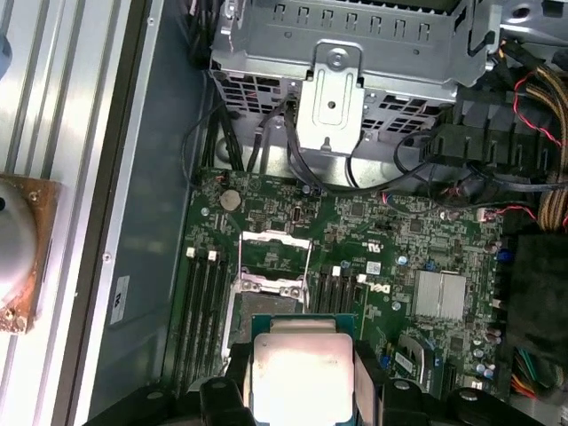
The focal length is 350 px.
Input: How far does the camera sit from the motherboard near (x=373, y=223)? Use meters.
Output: about 0.34m
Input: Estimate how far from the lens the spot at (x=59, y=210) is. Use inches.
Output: about 14in
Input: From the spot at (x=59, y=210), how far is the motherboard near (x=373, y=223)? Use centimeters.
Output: about 32cm
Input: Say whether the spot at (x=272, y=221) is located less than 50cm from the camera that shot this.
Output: yes
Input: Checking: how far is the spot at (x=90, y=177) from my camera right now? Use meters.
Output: about 0.37m
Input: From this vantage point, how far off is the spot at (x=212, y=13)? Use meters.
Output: about 0.25m
